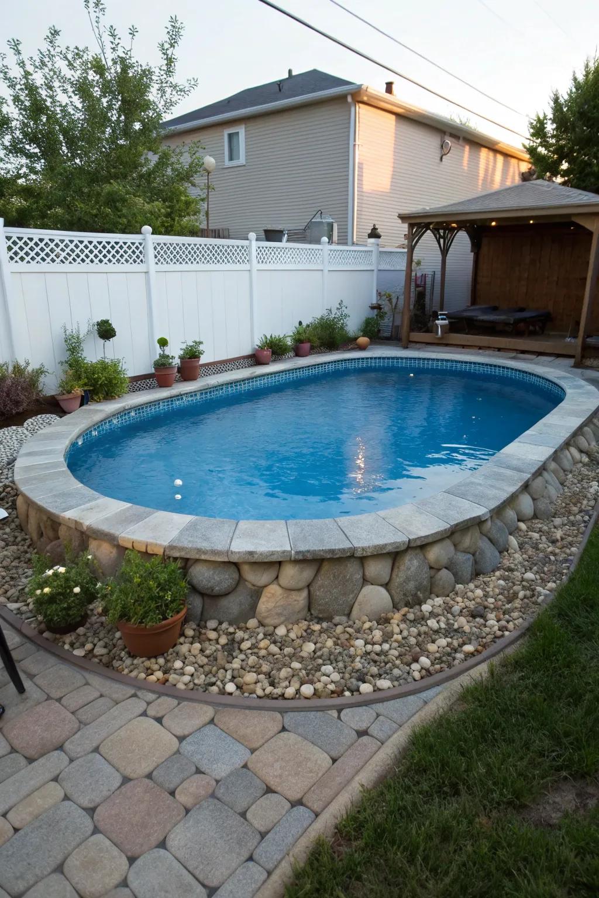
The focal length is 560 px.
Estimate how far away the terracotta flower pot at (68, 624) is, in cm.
299.4
